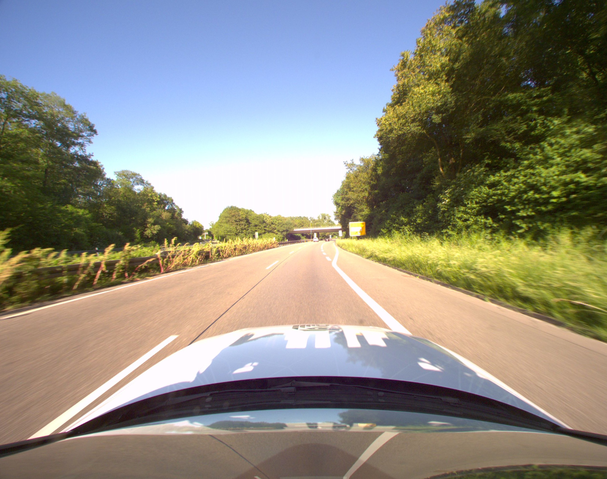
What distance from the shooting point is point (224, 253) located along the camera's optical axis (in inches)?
691

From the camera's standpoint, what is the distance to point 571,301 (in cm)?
417

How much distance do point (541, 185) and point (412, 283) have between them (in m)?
5.99

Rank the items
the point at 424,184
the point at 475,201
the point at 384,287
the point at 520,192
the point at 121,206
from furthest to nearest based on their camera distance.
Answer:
the point at 121,206, the point at 424,184, the point at 475,201, the point at 520,192, the point at 384,287

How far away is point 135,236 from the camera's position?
165 ft

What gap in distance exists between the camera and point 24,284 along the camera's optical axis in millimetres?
5656

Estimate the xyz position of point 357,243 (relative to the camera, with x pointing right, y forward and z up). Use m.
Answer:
(4.80, 22.05, -0.49)

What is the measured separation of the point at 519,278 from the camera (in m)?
5.05

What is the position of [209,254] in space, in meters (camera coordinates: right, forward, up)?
(-6.96, 16.02, -1.13)

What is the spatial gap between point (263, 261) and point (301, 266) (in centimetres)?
328

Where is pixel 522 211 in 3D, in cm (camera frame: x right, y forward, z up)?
(826, 872, 103)

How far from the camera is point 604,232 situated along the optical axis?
657cm

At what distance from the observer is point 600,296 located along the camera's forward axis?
357cm

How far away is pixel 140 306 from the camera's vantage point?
186 inches

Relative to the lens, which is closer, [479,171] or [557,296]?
[557,296]

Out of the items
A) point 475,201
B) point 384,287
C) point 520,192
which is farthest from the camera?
point 475,201

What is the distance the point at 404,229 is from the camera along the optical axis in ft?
74.0

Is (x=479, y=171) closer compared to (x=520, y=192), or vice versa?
(x=520, y=192)

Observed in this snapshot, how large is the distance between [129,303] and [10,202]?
31.0 m

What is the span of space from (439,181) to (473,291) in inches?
456

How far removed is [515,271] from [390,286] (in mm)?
2925

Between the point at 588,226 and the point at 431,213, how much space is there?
956 cm

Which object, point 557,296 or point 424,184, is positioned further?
point 424,184
